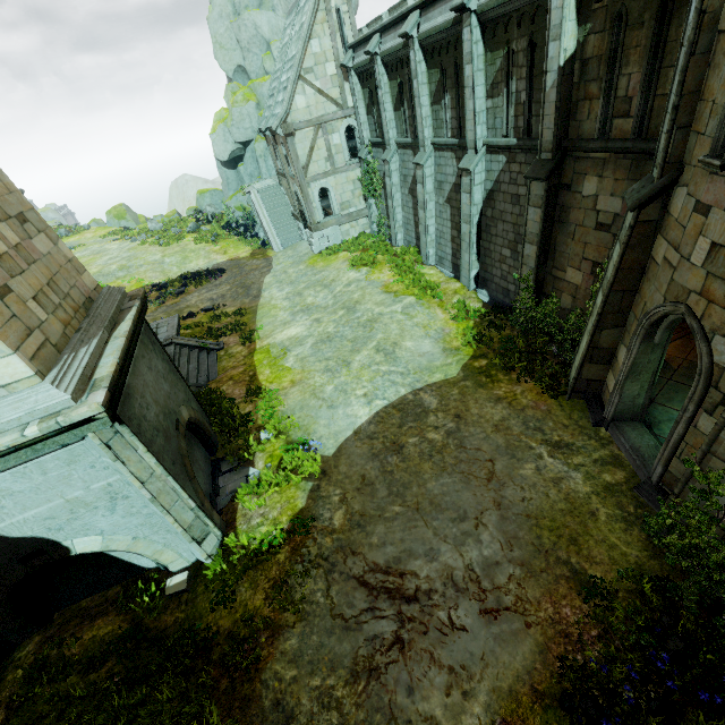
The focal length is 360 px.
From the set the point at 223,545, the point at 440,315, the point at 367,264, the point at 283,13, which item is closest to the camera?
the point at 223,545

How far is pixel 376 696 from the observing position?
6168 mm

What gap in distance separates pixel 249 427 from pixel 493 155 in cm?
1269

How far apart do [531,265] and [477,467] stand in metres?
7.16

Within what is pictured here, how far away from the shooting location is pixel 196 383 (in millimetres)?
13992

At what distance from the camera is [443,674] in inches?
244

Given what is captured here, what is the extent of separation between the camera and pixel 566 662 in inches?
236

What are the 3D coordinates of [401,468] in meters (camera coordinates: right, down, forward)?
(1.05, 2.84, 9.71)

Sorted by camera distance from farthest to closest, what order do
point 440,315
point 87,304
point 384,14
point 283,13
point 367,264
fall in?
point 283,13, point 384,14, point 367,264, point 440,315, point 87,304

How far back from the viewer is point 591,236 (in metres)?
10.4

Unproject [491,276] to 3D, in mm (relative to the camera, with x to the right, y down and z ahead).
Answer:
(5367, -3570, 15133)

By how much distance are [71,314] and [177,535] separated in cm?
500

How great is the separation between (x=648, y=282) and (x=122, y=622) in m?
12.8

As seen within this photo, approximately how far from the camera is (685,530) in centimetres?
631

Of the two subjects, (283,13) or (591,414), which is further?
(283,13)

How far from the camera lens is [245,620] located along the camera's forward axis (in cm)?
718

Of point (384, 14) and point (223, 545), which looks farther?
point (384, 14)

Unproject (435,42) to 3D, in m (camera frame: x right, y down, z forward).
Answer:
(2.72, -11.90, 13.48)

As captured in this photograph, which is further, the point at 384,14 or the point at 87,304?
the point at 384,14

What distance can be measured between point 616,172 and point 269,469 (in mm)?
12209

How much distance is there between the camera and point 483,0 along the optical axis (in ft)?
35.2

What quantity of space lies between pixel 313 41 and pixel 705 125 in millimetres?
20586

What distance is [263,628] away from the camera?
702 centimetres
